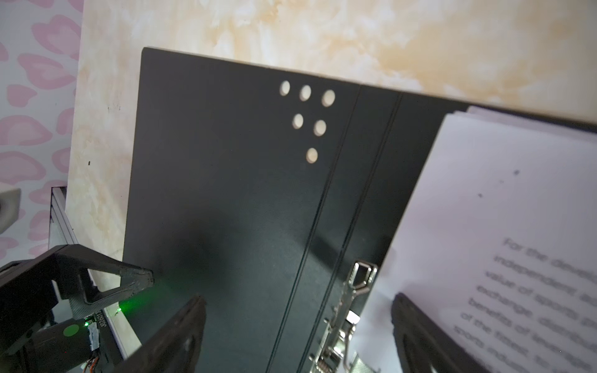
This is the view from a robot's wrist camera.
Q: sideways + vertical offset from gripper axis to the metal clip seen at [332, 351]
Answer in centimetres. Roughly is fine. Positive means right and up.
A: +2, -4
